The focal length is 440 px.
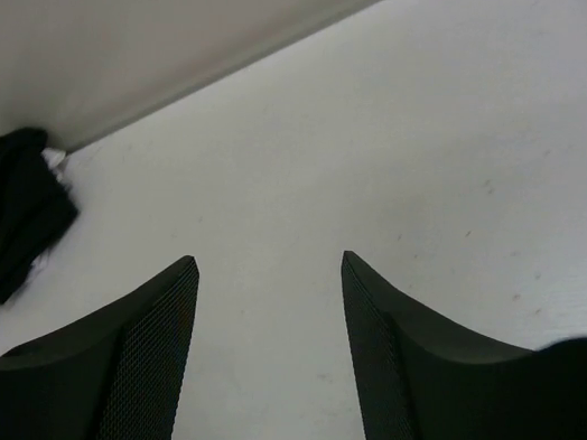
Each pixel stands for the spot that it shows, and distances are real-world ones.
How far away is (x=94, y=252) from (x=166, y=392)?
530 mm

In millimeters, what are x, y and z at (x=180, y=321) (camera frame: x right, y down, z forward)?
(-33, 30, 128)

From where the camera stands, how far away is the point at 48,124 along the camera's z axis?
2.365ft

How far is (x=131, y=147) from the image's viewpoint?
0.632 meters

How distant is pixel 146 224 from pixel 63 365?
0.507 m

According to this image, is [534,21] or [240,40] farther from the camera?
[240,40]

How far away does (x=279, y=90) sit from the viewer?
0.501 meters

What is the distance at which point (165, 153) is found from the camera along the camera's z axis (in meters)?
0.579

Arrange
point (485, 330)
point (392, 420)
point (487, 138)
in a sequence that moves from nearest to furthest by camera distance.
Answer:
point (392, 420) → point (485, 330) → point (487, 138)

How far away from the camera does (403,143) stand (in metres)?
0.387

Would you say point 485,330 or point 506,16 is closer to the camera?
point 485,330

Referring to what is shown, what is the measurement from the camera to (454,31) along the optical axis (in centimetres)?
40.1

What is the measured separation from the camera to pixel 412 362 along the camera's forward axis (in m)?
0.071

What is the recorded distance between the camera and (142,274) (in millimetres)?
514

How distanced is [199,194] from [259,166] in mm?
85

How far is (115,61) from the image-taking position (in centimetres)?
58.2

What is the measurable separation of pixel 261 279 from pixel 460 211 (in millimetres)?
188

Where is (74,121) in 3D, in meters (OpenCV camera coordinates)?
(-0.363, -0.163, 0.712)

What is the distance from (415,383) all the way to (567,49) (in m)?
0.365

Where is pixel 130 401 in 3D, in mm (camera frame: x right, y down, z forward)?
(-33, 36, 88)

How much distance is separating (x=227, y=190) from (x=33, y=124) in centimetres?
45.4

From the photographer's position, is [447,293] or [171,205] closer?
[447,293]

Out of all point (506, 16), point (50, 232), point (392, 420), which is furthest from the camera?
point (50, 232)
